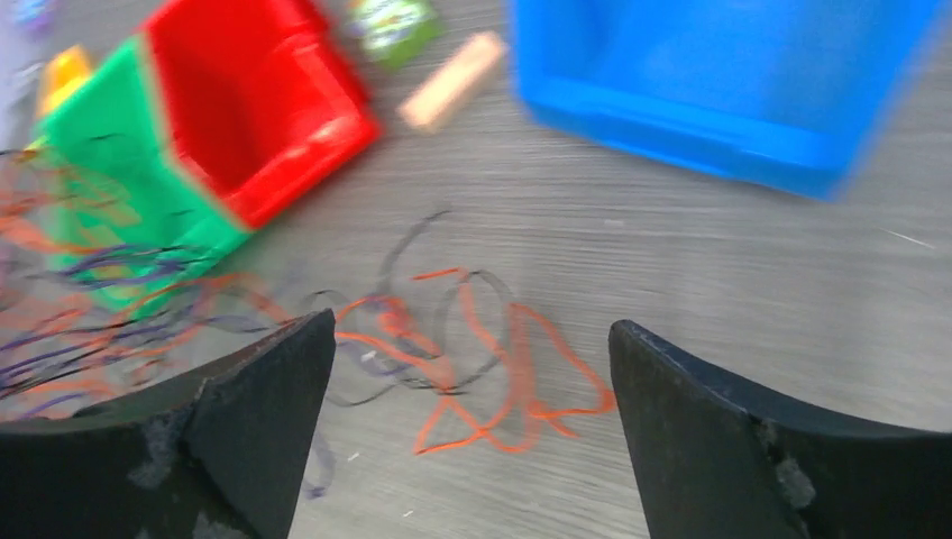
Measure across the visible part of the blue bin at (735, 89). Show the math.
True span ≈ 14.8 cm
Opposite edges: (522, 99), (886, 99)
Apparent span = 886 − 522 = 364 px
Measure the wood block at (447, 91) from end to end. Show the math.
True span ≈ 8.1 cm
Opposite edges: (411, 126), (501, 39)
Apparent span = √((501 − 411)² + (126 − 39)²) = 125 px
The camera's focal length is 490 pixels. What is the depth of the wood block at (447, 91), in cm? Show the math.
Depth = focal length × true span / apparent span = 490 × 8.1 / 125 = 31.8 cm
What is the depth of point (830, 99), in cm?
24.1
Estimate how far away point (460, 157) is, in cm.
32.3
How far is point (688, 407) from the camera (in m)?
0.10
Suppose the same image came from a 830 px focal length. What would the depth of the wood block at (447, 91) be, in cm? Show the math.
Depth = focal length × true span / apparent span = 830 × 8.1 / 125 = 53.8 cm
